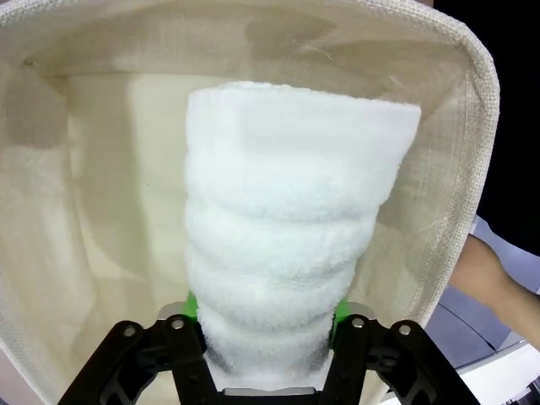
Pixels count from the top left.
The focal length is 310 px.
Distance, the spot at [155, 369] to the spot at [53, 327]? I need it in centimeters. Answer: About 12.3cm
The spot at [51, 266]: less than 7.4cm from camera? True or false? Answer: False
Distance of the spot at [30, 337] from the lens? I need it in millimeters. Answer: About 127mm
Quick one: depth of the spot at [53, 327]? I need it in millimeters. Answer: About 159mm
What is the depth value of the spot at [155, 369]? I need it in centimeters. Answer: About 9.7cm
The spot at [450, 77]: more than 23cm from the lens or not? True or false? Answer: False
